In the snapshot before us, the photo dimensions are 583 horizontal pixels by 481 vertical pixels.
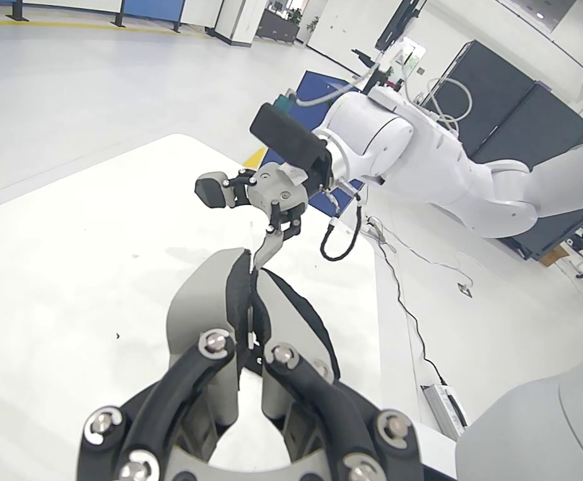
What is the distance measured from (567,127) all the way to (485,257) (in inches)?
62.22

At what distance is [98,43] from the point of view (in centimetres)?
291.9

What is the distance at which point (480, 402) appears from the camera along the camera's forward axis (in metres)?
1.621

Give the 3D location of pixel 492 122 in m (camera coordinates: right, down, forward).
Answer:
(2.211, -1.298, 3.677)

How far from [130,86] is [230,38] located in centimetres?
382.2

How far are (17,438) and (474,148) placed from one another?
449.4cm

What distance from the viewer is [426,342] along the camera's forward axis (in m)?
1.790

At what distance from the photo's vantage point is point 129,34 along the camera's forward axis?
3.604m

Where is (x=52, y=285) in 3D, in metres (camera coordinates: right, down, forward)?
(-0.275, 0.049, 0.307)

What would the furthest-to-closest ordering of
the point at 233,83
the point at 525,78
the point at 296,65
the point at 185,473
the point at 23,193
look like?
the point at 296,65 → the point at 233,83 → the point at 525,78 → the point at 23,193 → the point at 185,473

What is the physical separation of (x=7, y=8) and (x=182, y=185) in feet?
11.663

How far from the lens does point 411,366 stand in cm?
153.7

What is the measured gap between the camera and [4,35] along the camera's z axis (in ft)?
6.886

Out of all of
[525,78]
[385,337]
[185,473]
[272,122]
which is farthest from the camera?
[525,78]

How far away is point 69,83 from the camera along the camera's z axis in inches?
79.25

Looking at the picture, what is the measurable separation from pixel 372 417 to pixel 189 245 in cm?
44.5

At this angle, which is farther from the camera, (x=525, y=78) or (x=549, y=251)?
(x=549, y=251)

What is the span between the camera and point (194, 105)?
280.4cm

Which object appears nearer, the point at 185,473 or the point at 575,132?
the point at 185,473

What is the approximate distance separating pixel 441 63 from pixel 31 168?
6.727m

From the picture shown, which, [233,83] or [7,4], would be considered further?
[233,83]

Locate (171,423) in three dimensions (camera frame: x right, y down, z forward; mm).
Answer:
(-28, 43, 63)

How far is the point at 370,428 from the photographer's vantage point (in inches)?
2.84
